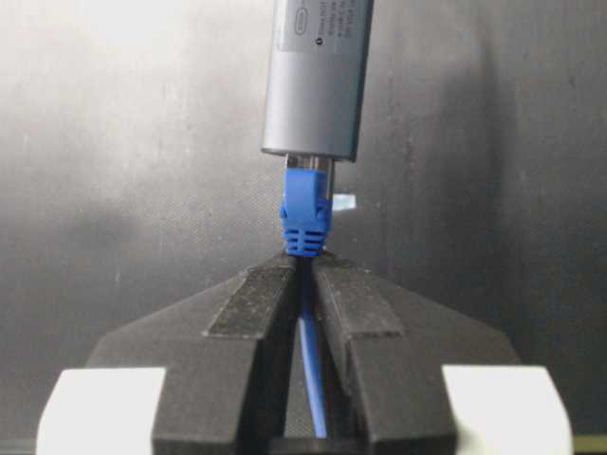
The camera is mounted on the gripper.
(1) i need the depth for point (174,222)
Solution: about 23.2 cm
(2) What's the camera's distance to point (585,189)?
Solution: about 21.9 cm
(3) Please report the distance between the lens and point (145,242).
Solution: about 23.2 cm
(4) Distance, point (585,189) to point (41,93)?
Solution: about 21.6 cm
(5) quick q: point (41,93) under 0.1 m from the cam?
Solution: no
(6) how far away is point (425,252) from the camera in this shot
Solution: about 21.8 cm
